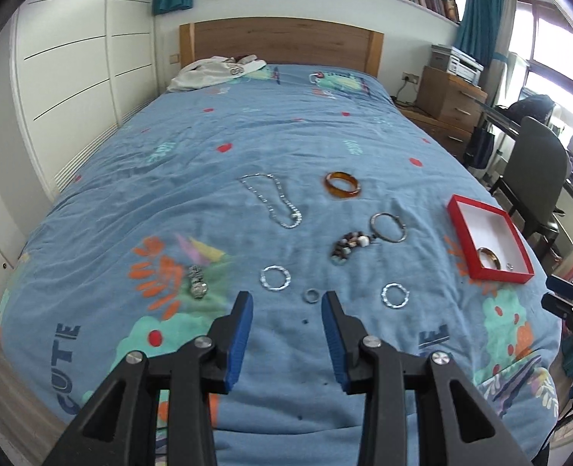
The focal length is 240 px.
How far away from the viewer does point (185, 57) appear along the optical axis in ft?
4.388

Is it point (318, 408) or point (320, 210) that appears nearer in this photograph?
point (318, 408)

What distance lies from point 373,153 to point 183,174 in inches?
19.72

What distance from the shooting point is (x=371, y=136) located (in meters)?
0.705

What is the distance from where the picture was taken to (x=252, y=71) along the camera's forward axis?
1.190 m

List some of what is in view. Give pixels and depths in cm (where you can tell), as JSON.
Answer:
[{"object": "wooden dresser", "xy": [449, 100], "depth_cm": 128.6}, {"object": "amber bangle", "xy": [342, 184]}, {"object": "charm", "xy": [197, 284], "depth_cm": 30.7}, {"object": "small ring", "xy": [312, 296]}, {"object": "dark chair", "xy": [536, 169]}, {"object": "silver chain", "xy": [272, 204]}]

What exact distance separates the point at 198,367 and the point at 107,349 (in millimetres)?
290

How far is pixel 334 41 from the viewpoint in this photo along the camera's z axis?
131.5cm

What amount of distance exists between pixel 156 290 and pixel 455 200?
59.6 centimetres

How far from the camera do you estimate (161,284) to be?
299mm

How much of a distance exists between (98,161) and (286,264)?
700mm

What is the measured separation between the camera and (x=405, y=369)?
65 millimetres

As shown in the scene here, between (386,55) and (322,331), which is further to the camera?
(386,55)

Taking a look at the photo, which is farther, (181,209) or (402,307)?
(181,209)

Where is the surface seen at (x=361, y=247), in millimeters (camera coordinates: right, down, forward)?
(121, 22, 365)

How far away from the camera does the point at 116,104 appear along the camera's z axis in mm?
1021

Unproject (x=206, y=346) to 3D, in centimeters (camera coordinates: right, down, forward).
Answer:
(-2.9, 4.0, 7.4)

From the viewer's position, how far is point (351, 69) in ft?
4.376
